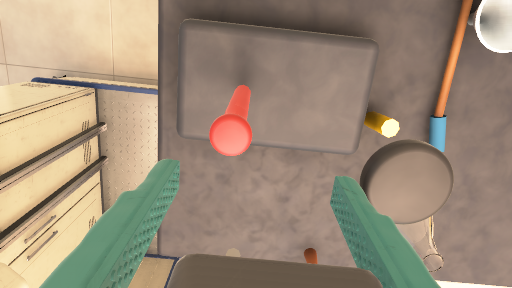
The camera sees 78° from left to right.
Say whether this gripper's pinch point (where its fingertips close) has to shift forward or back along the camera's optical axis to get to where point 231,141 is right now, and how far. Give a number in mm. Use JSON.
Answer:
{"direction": "forward", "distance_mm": 51}

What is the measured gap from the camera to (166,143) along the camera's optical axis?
491mm

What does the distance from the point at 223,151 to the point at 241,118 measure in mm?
26

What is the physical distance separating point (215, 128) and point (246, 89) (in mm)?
158

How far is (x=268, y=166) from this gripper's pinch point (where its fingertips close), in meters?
0.335

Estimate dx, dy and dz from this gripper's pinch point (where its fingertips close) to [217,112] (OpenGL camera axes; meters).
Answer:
(-0.052, 0.062, -0.256)

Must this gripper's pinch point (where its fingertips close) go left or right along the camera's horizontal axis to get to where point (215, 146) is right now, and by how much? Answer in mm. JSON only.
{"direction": "left", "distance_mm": 28}

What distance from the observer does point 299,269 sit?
4.7cm

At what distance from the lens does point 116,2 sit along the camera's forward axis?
1.250 meters

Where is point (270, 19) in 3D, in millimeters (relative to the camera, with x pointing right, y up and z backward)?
(20, 170, -433)

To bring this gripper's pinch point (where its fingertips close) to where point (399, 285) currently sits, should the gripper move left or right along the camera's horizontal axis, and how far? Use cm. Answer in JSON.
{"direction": "right", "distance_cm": 4.2}

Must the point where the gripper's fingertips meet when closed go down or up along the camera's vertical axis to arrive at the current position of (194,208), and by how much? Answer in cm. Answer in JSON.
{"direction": "down", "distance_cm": 8.7}

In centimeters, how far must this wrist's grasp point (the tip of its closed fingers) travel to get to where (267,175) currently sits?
34.1

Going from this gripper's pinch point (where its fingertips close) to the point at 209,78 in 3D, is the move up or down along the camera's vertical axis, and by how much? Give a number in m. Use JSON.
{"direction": "up", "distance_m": 0.105}

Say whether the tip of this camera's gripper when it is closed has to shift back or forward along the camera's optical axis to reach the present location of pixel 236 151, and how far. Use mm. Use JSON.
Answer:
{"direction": "forward", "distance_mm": 53}

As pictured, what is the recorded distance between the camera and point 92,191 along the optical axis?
1.223 metres

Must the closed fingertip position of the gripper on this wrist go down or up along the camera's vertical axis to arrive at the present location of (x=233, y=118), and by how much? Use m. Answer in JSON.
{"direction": "up", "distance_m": 0.037}

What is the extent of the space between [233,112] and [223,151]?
39 mm

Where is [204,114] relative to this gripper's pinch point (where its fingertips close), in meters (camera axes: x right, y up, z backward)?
(-0.069, 0.060, -0.257)

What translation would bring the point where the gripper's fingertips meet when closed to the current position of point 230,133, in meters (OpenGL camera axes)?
(-0.018, 0.027, -0.049)
